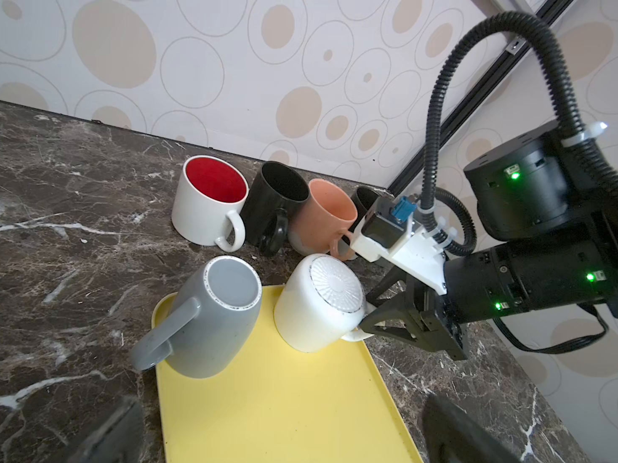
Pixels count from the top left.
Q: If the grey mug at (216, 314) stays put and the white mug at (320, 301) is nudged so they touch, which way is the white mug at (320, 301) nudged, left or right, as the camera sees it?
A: left
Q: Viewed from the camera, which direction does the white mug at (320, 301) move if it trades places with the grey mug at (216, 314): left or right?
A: left
